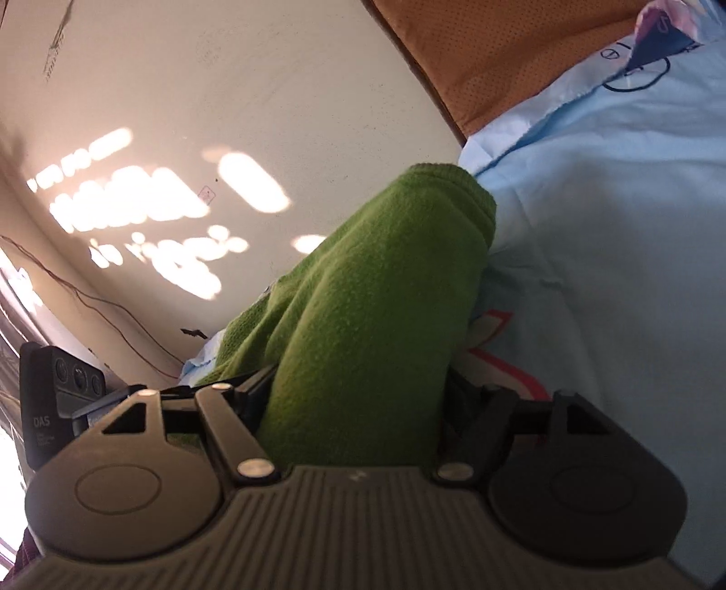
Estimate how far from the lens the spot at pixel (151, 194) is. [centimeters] Close to 51.5 cm.
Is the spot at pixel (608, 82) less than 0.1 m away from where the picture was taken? no
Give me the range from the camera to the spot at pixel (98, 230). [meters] It's about 0.612 m away.
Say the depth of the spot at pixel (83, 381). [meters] Its depth is about 0.176 m.
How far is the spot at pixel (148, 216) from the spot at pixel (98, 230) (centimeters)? About 21.2 cm.
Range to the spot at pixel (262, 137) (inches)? Depth: 16.3 in.
